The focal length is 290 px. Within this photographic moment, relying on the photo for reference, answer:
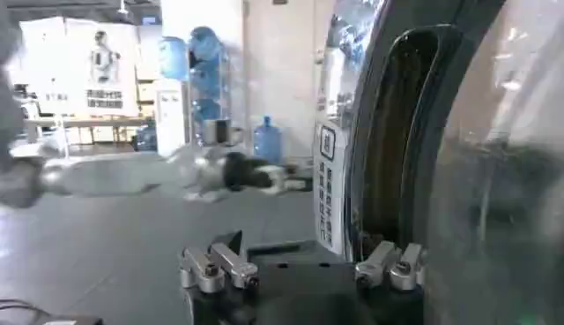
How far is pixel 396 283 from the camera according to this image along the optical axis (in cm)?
13.7

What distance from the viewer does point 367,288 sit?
0.459ft

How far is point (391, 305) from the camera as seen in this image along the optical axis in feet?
0.427

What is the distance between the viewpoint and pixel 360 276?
5.55 inches
